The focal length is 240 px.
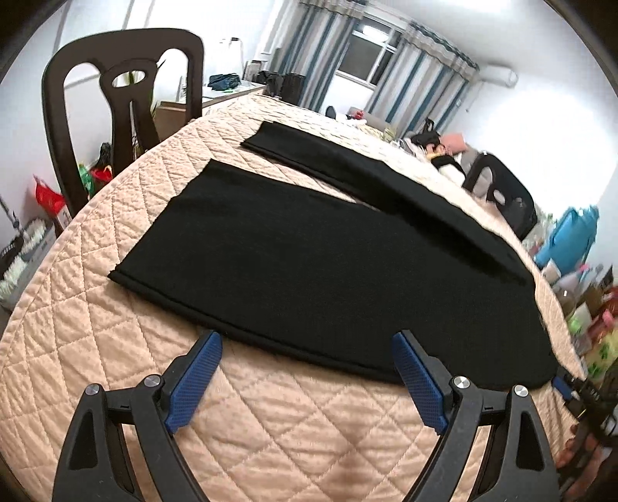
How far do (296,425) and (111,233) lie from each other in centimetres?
17.0

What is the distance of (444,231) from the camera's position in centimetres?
26.7

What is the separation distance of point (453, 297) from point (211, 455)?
240 millimetres

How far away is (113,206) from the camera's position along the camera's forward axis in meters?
0.138

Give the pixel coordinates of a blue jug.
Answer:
[567, 239]

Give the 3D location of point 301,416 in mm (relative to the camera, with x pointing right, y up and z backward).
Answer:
(-2, -77, -102)

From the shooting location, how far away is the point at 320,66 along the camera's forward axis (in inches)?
114.43

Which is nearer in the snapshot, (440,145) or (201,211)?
(201,211)

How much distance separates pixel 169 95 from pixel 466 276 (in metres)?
1.887

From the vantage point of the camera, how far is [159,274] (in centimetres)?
12.2

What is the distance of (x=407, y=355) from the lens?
9.3cm

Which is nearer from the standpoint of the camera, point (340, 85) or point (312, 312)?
point (312, 312)

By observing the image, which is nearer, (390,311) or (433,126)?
(390,311)

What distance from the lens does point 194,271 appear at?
13.3 cm

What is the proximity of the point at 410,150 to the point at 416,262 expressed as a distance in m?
3.018

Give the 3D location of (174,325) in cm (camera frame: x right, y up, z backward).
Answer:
(-7.0, -3.2, -11.0)

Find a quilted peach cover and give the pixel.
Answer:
[96, 340]

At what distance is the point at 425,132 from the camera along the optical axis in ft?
9.250

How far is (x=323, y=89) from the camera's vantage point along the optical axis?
3201 millimetres
